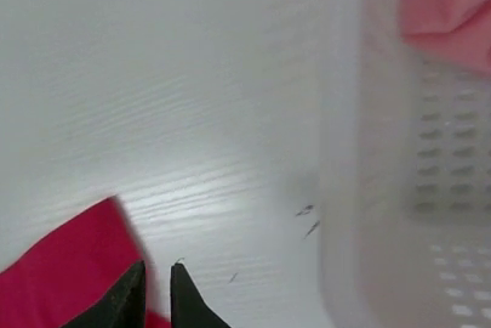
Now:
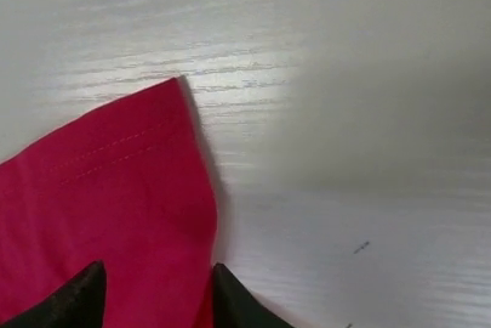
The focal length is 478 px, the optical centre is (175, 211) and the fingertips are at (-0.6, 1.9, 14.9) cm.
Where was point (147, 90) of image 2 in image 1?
[97, 204]
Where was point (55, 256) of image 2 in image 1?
[49, 321]
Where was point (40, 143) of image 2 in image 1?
[35, 247]
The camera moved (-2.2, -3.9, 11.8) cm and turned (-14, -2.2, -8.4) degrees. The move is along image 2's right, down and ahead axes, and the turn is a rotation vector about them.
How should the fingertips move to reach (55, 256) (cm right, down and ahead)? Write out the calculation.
Match in image 1: (49, 321)
Lens distortion: small
With the camera's turn undone = (49, 321) rotated by (14, 2.2, 8.4) degrees = (65, 185)
Disparity in y = 185 - 256 = -71 px
Pixels from centre = 185 - 211 = -26 px
Depth = (focal length * move down - pixels from centre * move ahead) / disparity = (478 * (-3.9) - (-26) * 11.8) / (-71) = (-1864.2 - (-306.8)) / (-71) = -1557.4 / (-71) = 21.9 cm
Right of the camera = (x - centre x) * depth / focal length = (55 - 175) * 21.9 / 478 = -5.5 cm
Down from the camera = (y - centre y) * depth / focal length = (256 - 211) * 21.9 / 478 = 2.1 cm
Offset = (right, down, depth) - fingertips = (-5.5, 2.1, 21.9) - (-0.6, 1.9, 14.9) = (-4.9, 0.2, 7.0) cm
Between the fingers? no
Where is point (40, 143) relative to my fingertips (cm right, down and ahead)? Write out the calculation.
Match in image 1: (35, 247)
Lens distortion: small
With the camera's turn undone = (35, 247) rotated by (14, 2.2, 8.4) degrees = (57, 110)
Disparity in y = 110 - 143 = -33 px
Pixels from centre = 110 - 211 = -101 px
Depth = (focal length * move down - pixels from centre * move ahead) / disparity = (478 * (-3.9) - (-101) * 11.8) / (-33) = (-1864.2 - (-1191.8)) / (-33) = -672.4 / (-33) = 20.4 cm
Right of the camera = (x - centre x) * depth / focal length = (40 - 175) * 20.4 / 478 = -5.8 cm
Down from the camera = (y - centre y) * depth / focal length = (143 - 211) * 20.4 / 478 = -2.9 cm
Offset = (right, down, depth) - fingertips = (-5.8, -2.9, 20.4) - (-0.6, 1.9, 14.9) = (-5.2, -4.8, 5.5) cm
Between the fingers? no
